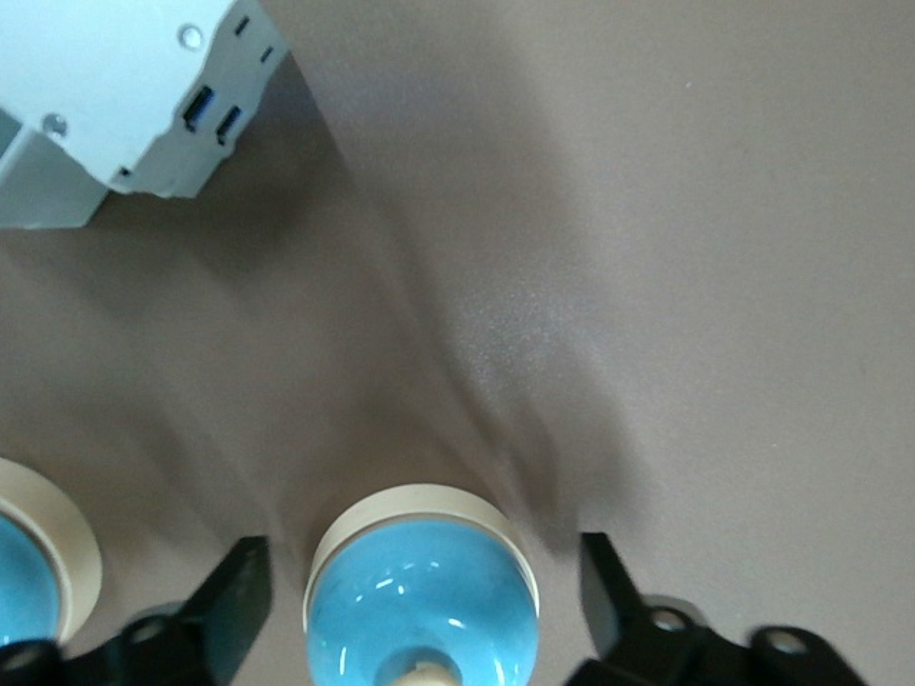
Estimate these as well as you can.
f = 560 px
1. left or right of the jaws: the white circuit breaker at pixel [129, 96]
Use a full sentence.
With the gripper as reference, the white circuit breaker at pixel [129, 96] sits to the left.
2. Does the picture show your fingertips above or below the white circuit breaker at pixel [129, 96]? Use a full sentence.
In the picture, the fingertips are below the white circuit breaker at pixel [129, 96].
